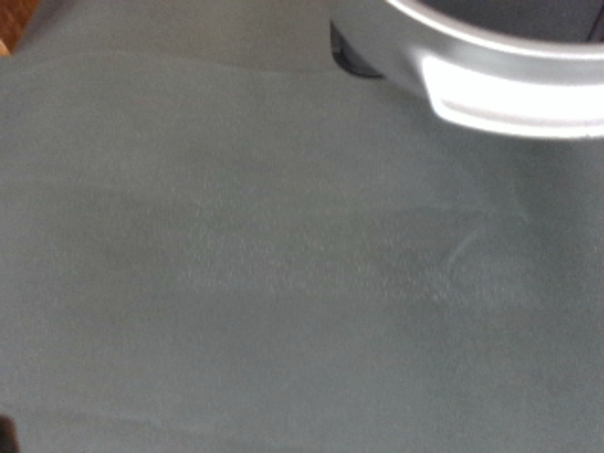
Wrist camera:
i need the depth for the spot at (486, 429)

The camera is 0.286 m from the spot at (486, 429).

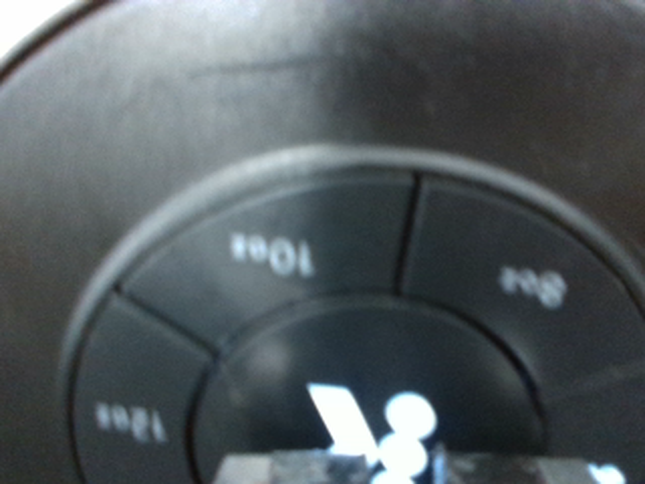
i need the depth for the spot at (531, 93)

The camera is 0.056 m from the spot at (531, 93).

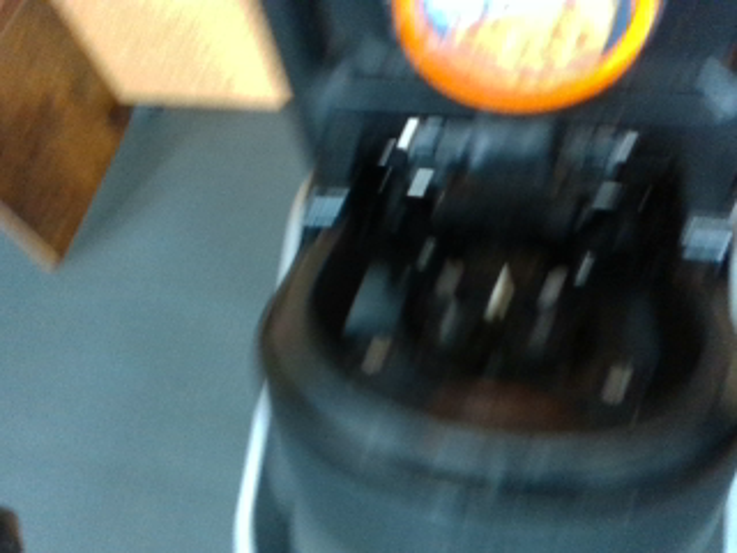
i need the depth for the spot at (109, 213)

The camera is 0.564 m from the spot at (109, 213).

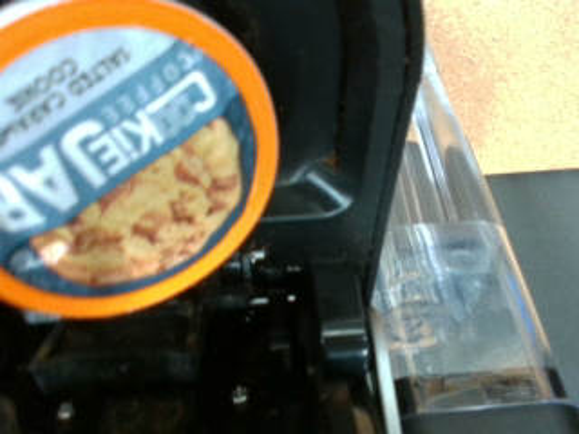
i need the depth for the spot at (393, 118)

The camera is 0.106 m from the spot at (393, 118).

